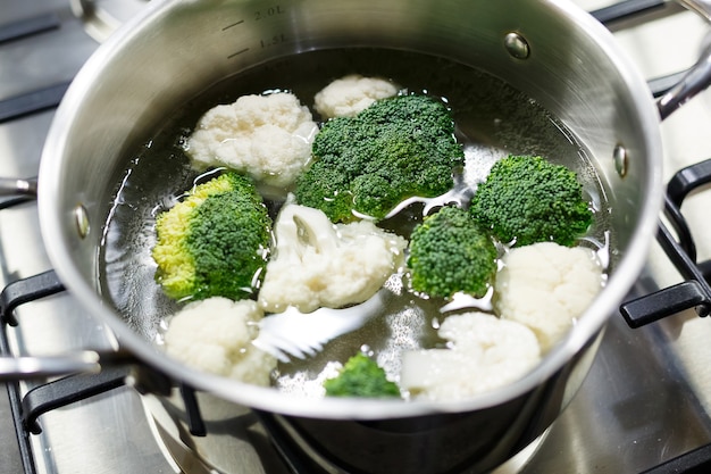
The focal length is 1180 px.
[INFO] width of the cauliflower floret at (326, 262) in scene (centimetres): 4.5
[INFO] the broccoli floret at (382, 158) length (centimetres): 6.0
